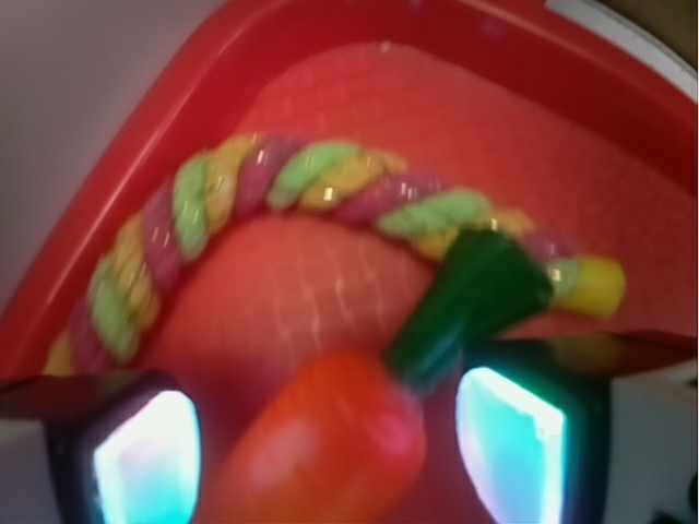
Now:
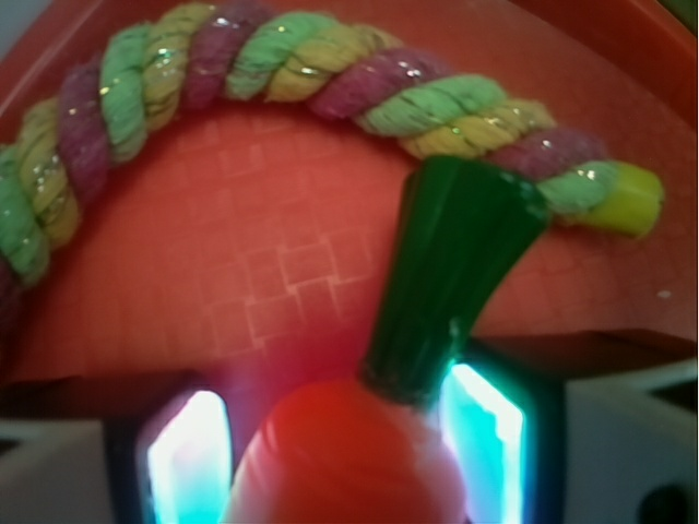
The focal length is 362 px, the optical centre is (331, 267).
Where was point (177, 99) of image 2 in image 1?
[230, 214]
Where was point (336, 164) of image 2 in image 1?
[355, 255]
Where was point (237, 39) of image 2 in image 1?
[274, 171]
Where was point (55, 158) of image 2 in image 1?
[143, 267]
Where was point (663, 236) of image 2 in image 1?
[642, 301]
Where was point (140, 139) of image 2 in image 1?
[204, 245]
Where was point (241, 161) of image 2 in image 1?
[280, 255]
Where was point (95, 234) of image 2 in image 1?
[172, 316]
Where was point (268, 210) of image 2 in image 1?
[302, 295]
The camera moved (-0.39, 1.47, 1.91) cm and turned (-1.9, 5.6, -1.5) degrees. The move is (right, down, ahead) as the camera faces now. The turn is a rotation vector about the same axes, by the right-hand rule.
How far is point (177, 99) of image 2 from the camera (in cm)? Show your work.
Same point in image 1: (230, 214)
Lens distortion: small
Corrected for the turn = (230, 214) rotated by (1.9, -5.6, 1.5) degrees = (192, 196)
Shift in y = 196 - 99 = 97 px
Pixels from centre = 196 - 267 = -71 px
Depth = (focal length · move down - pixels from centre · move ahead) / shift = (362 · 1.47 - (-71) · 1.91) / 97 = (532.14 - (-135.61)) / 97 = 667.75 / 97 = 6.9 cm
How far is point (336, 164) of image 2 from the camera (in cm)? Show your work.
Same point in image 1: (355, 255)
Lens distortion: small
Corrected for the turn = (355, 255) rotated by (1.9, -5.6, 1.5) degrees = (320, 243)
Shift in y = 243 - 164 = 79 px
Pixels from centre = 243 - 267 = -24 px
Depth = (focal length · move down - pixels from centre · move ahead) / shift = (362 · 1.47 - (-24) · 1.91) / 79 = (532.14 - (-45.84)) / 79 = 577.98 / 79 = 7.3 cm
